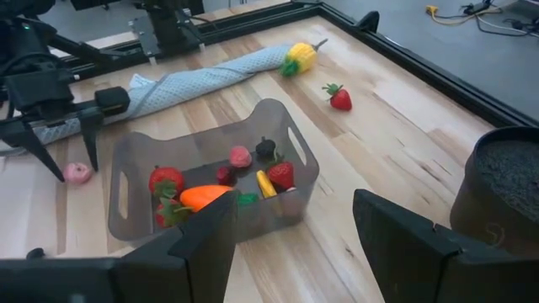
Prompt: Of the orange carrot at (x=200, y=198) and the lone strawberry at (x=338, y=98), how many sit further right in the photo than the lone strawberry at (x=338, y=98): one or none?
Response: None

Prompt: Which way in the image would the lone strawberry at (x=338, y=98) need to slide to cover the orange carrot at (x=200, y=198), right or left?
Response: Left

